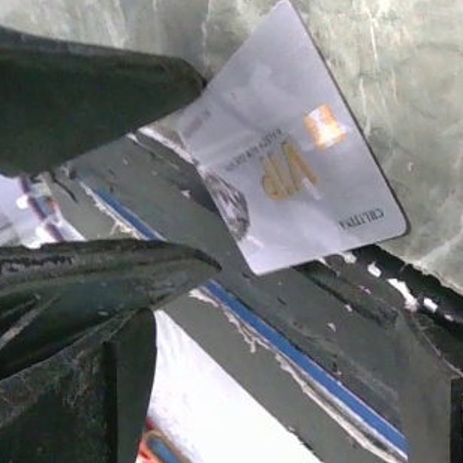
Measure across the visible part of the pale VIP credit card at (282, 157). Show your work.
Real size ≈ 5.4 cm
Edges: (231, 58), (332, 252)
Apparent size = √((332 − 231)² + (252 − 58)²) = 219 px
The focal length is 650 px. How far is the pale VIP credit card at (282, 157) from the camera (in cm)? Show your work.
Depth = focal length × real size ÷ apparent size = 650 × 5.4 ÷ 219 = 16.0 cm
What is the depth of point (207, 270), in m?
0.15
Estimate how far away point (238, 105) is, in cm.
16.9
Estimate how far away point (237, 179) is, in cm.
18.9
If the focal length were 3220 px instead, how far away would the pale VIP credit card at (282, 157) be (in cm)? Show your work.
Depth = focal length × real size ÷ apparent size = 3220 × 5.4 ÷ 219 = 79.4 cm
